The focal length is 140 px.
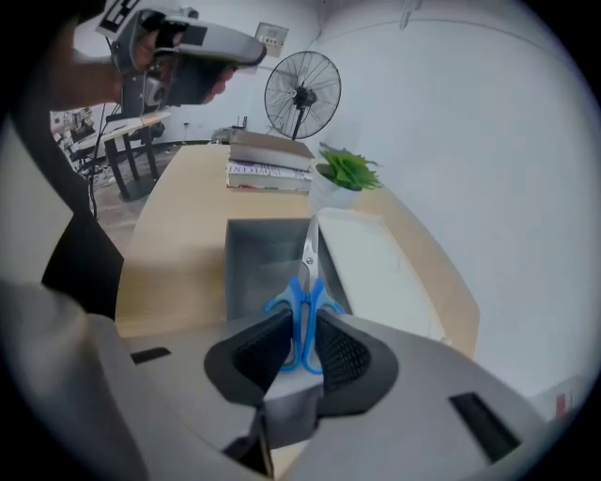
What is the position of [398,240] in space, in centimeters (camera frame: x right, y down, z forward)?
(31.2, 0.2, 41.2)

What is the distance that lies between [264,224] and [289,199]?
0.166 metres

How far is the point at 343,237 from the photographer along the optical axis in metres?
0.203

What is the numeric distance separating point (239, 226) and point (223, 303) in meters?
0.105

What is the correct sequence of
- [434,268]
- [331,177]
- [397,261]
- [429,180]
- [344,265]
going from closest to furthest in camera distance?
[344,265]
[397,261]
[331,177]
[434,268]
[429,180]

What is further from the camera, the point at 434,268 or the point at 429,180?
the point at 429,180

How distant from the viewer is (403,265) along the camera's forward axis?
20.6cm

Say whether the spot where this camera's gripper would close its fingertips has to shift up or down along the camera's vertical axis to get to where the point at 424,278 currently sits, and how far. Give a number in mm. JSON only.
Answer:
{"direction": "down", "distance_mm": 60}

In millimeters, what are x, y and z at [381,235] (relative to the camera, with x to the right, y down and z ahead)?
(143, -9, 239)

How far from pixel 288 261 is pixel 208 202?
0.205 metres

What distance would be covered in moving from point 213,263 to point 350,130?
59.05 inches

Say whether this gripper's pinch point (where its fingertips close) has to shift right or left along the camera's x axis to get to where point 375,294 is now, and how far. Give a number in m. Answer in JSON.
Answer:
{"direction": "right", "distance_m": 0.095}

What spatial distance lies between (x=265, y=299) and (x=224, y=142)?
8.054 ft

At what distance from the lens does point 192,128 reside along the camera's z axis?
1.610 metres

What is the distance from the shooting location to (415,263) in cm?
36.7

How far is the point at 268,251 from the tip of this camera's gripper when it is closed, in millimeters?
136

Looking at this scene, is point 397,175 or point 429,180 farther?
point 397,175

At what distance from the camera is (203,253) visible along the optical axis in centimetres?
19.0

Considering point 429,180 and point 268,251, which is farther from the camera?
point 429,180

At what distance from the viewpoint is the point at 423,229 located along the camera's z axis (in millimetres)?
573

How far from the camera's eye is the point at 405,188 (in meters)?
0.769

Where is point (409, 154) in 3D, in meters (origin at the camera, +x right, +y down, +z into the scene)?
(0.679, -0.545, 0.693)

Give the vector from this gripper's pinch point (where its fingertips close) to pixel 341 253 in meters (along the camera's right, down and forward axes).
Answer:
(0.057, -0.036, 0.075)

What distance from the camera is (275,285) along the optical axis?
19.9cm

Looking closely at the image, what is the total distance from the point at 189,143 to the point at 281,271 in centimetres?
292.7

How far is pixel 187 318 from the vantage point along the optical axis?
5.19 inches

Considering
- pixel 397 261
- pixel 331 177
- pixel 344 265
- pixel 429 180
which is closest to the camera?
pixel 344 265
